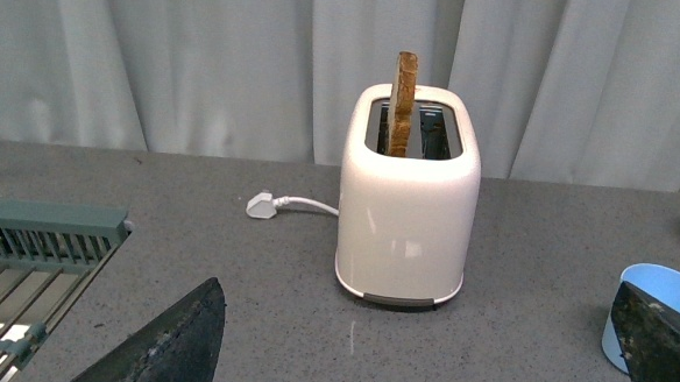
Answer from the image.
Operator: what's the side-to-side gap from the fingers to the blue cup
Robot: Right: 26.2cm.
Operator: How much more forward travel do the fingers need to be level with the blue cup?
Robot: 25.8cm.
